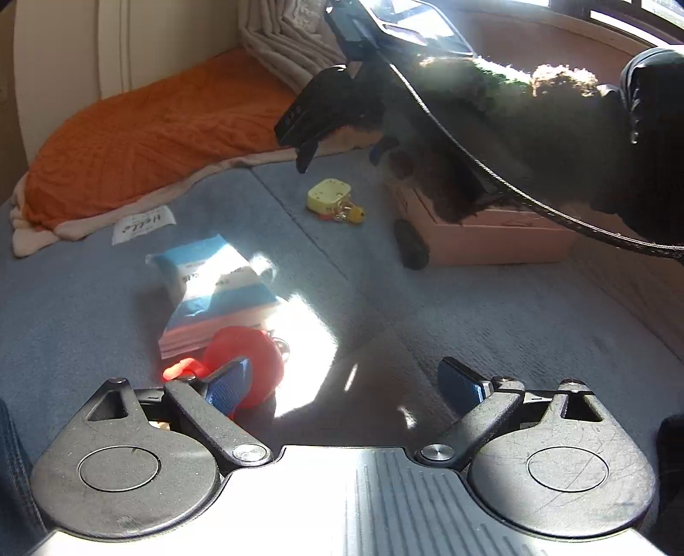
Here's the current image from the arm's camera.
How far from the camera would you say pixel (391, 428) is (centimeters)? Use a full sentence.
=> Seen from the camera, pixel (391, 428) lies at a depth of 18.9 cm.
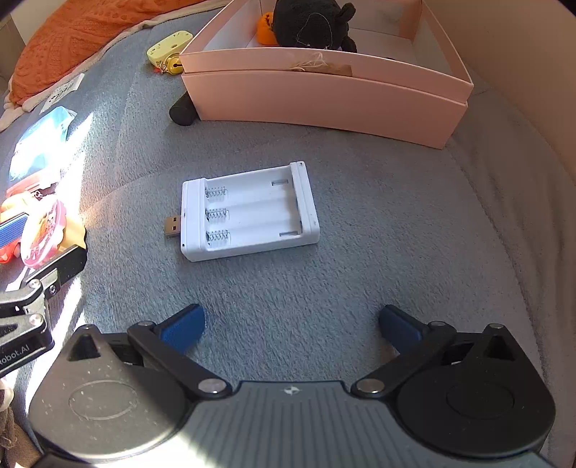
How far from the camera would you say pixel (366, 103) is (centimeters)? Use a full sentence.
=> Seen from the camera, pixel (366, 103) lies at a depth of 15.7 cm.
